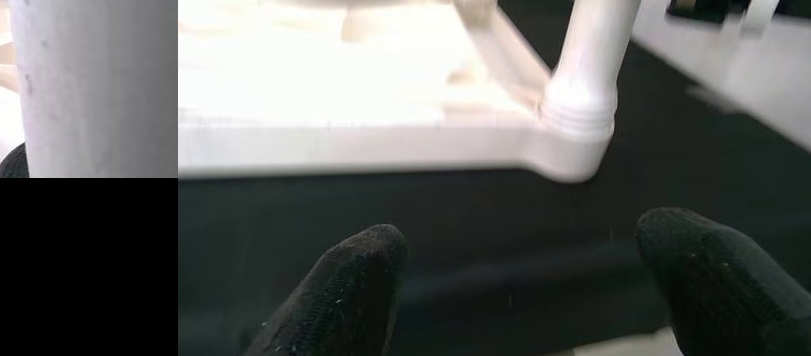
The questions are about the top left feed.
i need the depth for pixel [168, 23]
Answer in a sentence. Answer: It's roughly 1.8 inches from the lens.
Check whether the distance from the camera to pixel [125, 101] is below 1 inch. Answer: No.
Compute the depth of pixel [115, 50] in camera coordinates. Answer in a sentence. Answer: The camera is 1.9 inches from pixel [115, 50].
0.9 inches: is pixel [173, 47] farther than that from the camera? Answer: Yes.
